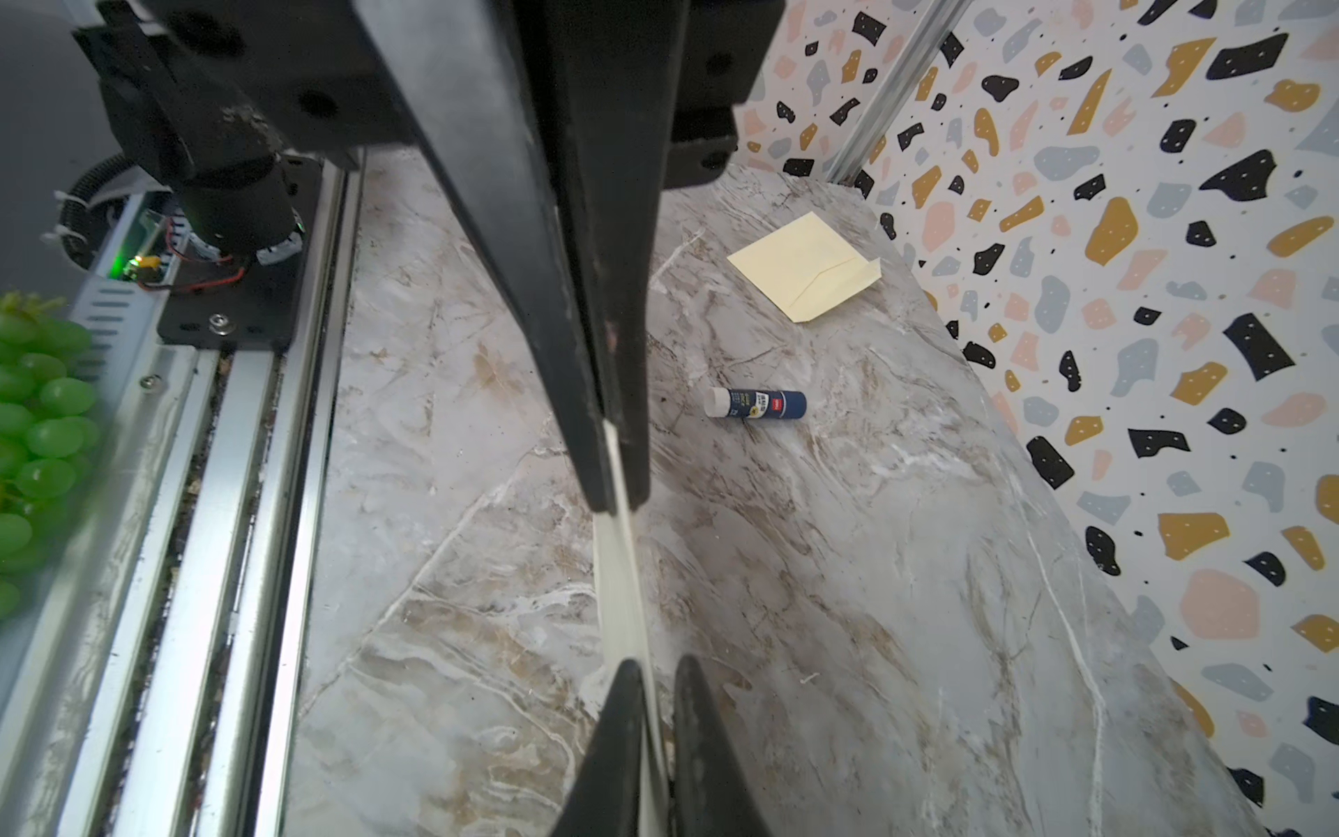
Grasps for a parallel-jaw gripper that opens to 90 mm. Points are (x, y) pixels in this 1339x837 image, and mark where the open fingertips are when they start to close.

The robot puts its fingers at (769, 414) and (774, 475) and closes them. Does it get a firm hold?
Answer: No

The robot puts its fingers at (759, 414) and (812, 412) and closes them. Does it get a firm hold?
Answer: No

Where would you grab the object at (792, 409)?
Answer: [[750, 384], [757, 441]]

